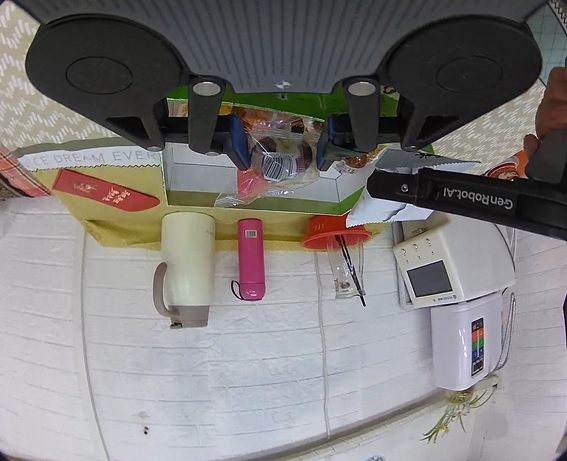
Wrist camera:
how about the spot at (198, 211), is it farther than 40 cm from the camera yep
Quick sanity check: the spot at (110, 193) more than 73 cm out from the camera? nope
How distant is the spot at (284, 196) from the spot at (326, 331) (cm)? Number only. 47.4
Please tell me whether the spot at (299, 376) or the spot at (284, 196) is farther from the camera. spot at (299, 376)
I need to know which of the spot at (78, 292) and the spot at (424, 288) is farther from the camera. spot at (424, 288)
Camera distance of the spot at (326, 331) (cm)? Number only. 70.9
